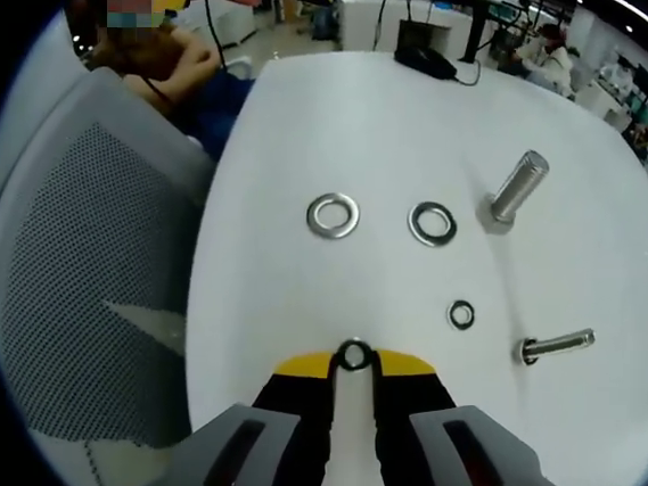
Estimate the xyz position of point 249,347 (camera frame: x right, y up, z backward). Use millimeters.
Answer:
(-45, -62, -130)

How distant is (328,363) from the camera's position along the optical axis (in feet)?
0.303

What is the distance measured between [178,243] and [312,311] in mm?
161

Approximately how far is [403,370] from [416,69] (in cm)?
39.7

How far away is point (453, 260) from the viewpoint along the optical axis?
14.2 cm

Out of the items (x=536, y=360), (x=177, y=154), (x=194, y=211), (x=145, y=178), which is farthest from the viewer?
(x=194, y=211)

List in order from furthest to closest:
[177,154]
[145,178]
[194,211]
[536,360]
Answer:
[194,211], [177,154], [145,178], [536,360]

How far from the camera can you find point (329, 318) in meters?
0.134

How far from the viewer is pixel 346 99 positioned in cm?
24.2

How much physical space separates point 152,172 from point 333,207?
176mm

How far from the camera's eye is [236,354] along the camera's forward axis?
0.128 metres

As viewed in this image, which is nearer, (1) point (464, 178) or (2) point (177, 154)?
(1) point (464, 178)

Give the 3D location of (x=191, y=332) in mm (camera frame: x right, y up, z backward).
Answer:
(-89, -59, -136)

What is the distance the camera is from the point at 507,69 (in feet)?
3.786

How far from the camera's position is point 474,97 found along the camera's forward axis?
0.244 metres

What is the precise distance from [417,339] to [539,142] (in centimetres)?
30.0

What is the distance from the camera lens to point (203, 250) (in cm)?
16.4

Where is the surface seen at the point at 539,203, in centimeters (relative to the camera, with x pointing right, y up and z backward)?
(19.8, 3.8, -15.5)

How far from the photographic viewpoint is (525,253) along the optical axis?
0.447 ft

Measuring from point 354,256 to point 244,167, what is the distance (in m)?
0.129

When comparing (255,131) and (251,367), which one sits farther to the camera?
(255,131)

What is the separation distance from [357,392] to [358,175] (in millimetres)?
151

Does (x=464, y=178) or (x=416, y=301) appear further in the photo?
(x=464, y=178)
